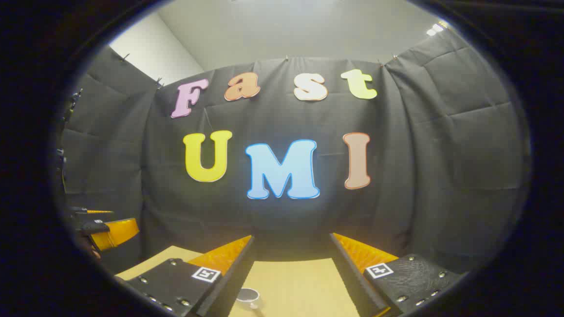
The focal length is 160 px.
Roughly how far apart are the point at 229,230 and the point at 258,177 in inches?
14.39

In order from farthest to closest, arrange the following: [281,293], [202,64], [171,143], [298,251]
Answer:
1. [202,64]
2. [171,143]
3. [298,251]
4. [281,293]

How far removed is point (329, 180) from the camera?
69.6cm

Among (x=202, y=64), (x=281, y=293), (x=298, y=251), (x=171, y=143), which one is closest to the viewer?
(x=281, y=293)

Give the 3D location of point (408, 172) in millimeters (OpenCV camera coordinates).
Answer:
(641, 56, 625)

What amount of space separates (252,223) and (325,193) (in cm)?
38.4

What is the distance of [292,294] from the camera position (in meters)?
0.24

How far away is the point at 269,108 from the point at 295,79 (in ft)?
0.73

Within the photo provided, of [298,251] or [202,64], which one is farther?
[202,64]

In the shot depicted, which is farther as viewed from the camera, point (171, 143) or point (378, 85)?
point (171, 143)

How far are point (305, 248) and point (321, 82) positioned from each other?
902mm

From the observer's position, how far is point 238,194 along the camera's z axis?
756mm

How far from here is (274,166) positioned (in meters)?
0.73

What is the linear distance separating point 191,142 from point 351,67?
1018 millimetres

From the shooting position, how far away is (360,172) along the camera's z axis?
26.76 inches

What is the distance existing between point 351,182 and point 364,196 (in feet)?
0.35

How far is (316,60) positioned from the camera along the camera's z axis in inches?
28.41

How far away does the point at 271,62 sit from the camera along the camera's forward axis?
0.75 m

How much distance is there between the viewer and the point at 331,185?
693 mm

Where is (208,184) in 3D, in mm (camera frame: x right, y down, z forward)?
(-399, 149, 798)

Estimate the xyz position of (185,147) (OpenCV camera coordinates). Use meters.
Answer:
(-0.584, -0.090, 0.848)

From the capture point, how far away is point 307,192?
702mm
